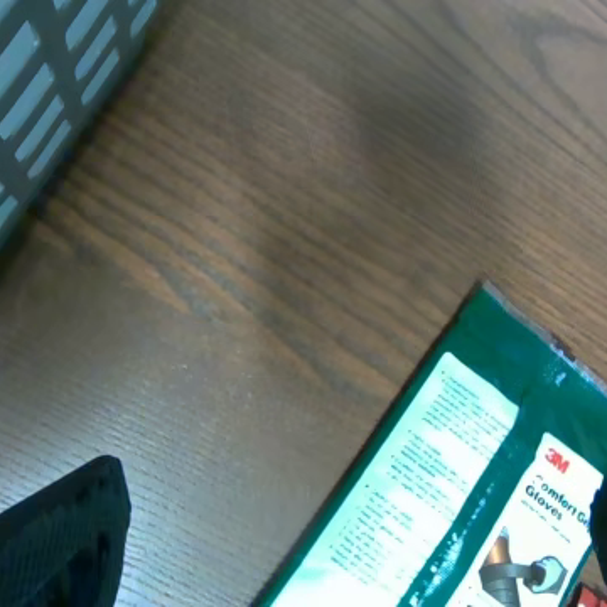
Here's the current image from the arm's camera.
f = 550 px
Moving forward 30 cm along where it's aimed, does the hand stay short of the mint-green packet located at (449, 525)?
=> No
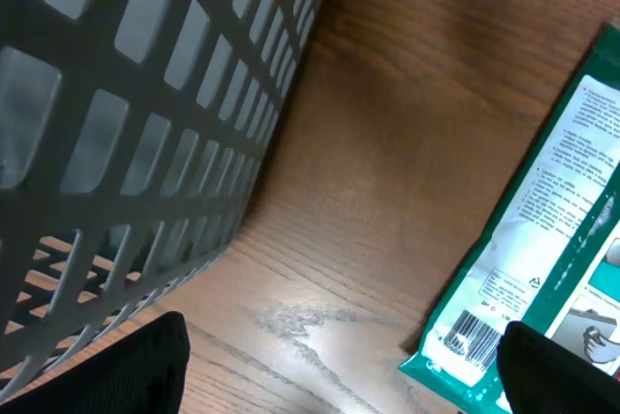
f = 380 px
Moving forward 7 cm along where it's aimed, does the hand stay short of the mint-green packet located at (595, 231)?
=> Yes
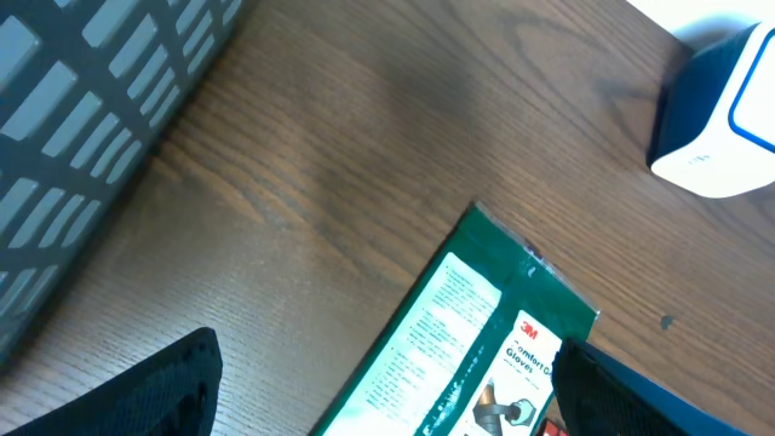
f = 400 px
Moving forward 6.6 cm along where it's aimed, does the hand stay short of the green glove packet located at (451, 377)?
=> Yes
